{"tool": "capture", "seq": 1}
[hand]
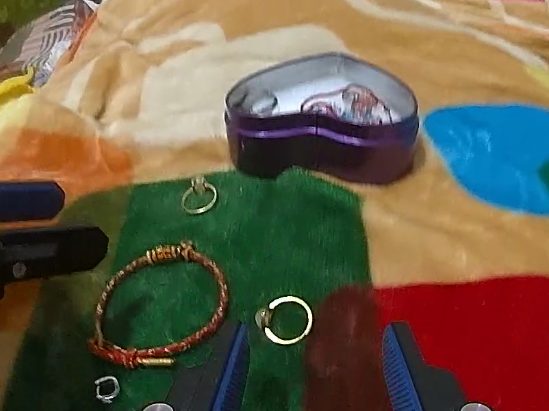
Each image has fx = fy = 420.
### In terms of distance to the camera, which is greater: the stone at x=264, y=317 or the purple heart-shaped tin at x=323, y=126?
the purple heart-shaped tin

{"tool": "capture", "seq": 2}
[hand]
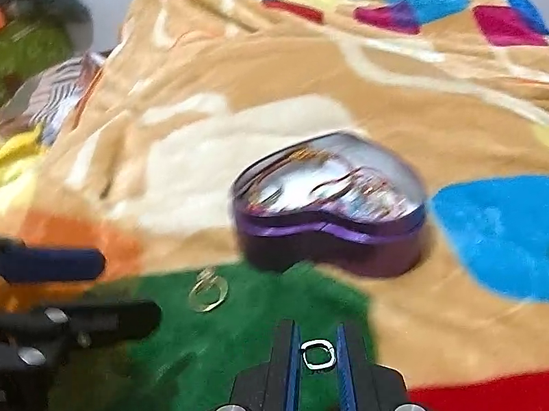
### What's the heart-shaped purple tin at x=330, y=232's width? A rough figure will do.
Approximately 4 in.

